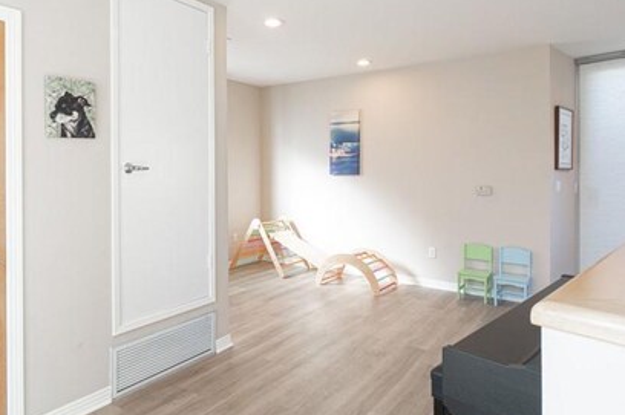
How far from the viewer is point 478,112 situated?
446cm

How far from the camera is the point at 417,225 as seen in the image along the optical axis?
4.98 meters

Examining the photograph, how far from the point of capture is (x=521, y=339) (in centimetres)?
170

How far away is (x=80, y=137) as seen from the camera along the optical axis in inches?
82.9

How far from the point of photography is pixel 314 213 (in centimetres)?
578

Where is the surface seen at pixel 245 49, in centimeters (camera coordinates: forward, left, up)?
(406, 69, 164)

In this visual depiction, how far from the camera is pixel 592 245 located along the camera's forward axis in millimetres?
4856

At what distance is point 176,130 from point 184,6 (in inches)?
33.4

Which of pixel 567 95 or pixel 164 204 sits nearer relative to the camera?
pixel 164 204

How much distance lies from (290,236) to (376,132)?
177cm

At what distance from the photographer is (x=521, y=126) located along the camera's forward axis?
425 centimetres

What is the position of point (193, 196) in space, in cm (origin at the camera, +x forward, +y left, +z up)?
(281, 83, 8)

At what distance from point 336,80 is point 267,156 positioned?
157cm

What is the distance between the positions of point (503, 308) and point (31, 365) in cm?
389

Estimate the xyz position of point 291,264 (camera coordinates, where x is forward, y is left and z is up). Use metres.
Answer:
(5.58, 0.29, -0.73)

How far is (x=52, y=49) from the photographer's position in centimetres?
196

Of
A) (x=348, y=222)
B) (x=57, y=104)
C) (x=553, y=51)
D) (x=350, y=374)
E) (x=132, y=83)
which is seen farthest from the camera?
(x=348, y=222)

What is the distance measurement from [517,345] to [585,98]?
13.8 feet

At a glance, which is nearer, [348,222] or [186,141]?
[186,141]

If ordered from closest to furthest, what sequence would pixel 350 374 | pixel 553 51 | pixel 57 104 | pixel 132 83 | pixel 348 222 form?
pixel 57 104 → pixel 132 83 → pixel 350 374 → pixel 553 51 → pixel 348 222

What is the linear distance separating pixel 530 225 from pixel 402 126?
173cm

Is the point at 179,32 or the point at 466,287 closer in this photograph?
the point at 179,32

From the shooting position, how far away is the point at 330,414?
7.73 feet
